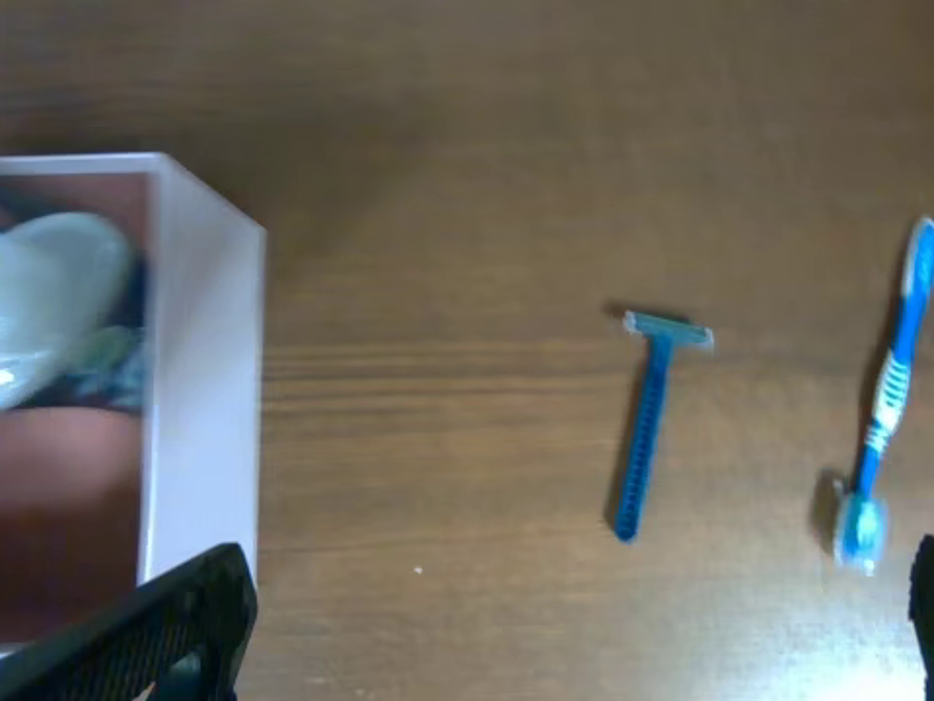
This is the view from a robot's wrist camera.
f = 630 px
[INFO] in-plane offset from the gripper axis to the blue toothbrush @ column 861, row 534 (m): right: 0.15, then down: 0.14
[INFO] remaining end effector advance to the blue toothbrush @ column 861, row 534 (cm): 17
